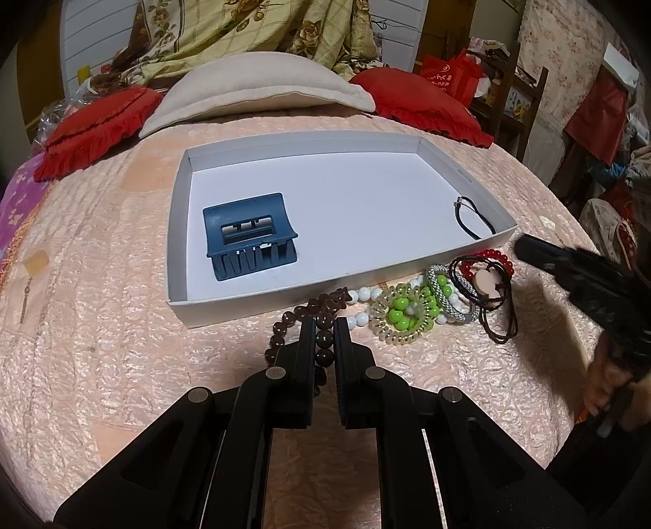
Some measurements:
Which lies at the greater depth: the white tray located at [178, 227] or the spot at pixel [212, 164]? spot at pixel [212, 164]
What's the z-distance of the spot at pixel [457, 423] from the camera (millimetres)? 53
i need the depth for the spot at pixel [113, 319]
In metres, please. 0.138
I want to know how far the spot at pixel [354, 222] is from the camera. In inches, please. 8.9
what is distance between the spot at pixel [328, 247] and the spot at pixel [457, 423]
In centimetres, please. 16.4
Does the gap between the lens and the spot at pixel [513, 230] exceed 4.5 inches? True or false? true
